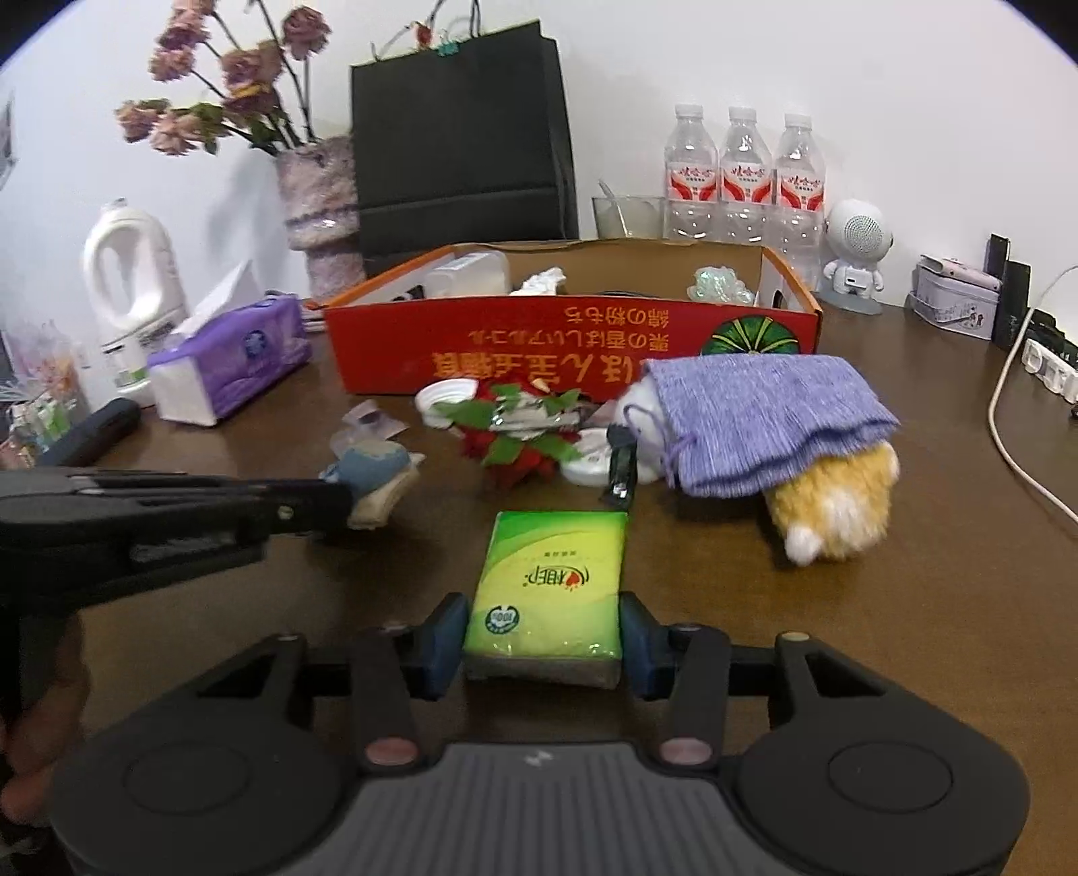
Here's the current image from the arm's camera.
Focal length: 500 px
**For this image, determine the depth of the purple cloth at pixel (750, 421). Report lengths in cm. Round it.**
I'd estimate 18 centimetres.

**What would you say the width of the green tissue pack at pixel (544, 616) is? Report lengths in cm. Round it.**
Somewhere near 4 centimetres.

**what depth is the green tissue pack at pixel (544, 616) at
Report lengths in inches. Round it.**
Maybe 5 inches.

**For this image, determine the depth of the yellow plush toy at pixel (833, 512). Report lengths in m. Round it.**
About 0.16 metres.

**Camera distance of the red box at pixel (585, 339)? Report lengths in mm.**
Maybe 276 millimetres.

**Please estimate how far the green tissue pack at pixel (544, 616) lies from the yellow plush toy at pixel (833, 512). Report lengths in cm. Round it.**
Looks like 11 centimetres.

